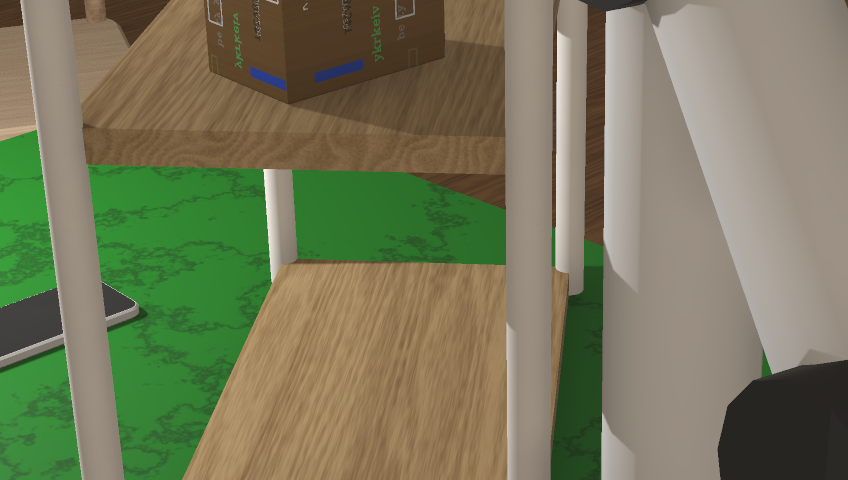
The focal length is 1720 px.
Point (486, 109) appears at a camera distance of 79.1 cm.
When point (355, 179) and point (377, 359) are compared by camera distance, the farther is point (355, 179).
Along the camera's viewing axis, point (364, 297) is 122.7 cm out.
Point (728, 390) appears at a camera distance of 71.1 cm.
Of point (218, 457) and point (530, 223), the more distant from the viewpoint is point (218, 457).
